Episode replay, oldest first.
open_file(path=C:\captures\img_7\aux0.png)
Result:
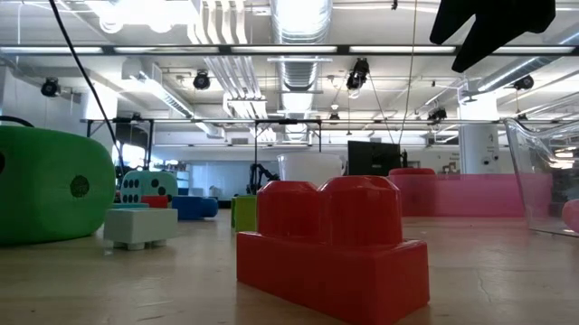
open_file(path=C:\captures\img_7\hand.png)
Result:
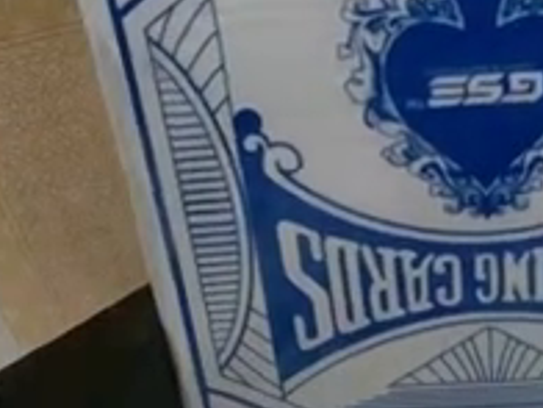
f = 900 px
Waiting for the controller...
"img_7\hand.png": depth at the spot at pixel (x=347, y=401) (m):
0.09
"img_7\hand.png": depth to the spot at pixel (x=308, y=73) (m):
0.08
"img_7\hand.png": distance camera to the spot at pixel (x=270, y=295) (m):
0.09
